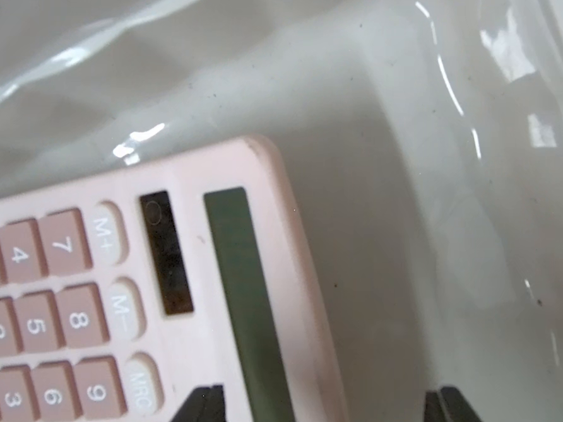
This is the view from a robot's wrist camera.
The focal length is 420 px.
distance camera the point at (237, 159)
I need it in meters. Relative to the camera, the point at (237, 159) sits at a depth of 0.110 m.
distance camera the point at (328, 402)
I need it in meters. Relative to the camera, the point at (328, 402) sits at a depth of 0.111 m.
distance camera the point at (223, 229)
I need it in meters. Relative to the camera, the point at (223, 229) sits at a depth of 0.114 m.
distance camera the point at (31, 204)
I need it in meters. Relative to the camera, the point at (31, 204) sits at a depth of 0.141 m.
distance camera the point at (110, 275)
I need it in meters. Relative to the camera, the point at (110, 275) sits at a depth of 0.133 m.
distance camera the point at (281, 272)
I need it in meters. Relative to the camera, the point at (281, 272) sits at a depth of 0.109 m.
